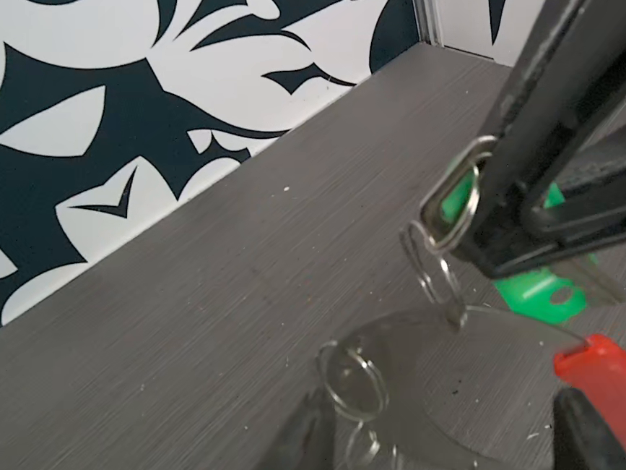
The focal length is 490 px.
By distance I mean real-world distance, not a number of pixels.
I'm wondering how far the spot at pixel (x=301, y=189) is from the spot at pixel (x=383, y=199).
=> 12.2 cm
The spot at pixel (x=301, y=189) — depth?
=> 67.9 cm
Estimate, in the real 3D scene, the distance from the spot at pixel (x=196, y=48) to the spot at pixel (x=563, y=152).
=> 68.9 cm
